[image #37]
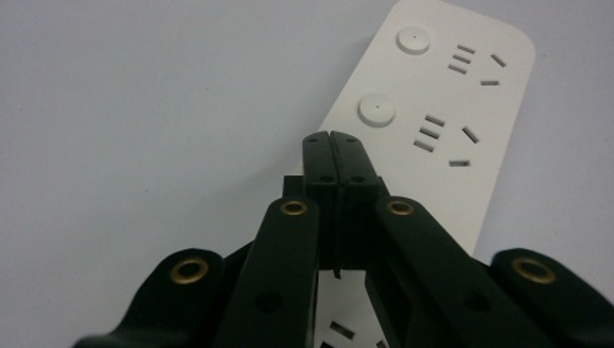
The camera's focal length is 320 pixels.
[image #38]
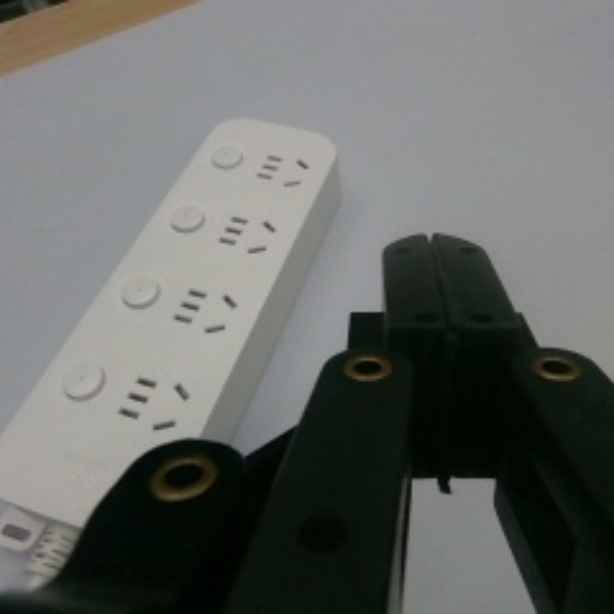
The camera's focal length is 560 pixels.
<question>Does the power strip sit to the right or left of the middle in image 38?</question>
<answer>left</answer>
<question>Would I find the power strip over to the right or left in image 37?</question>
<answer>right</answer>
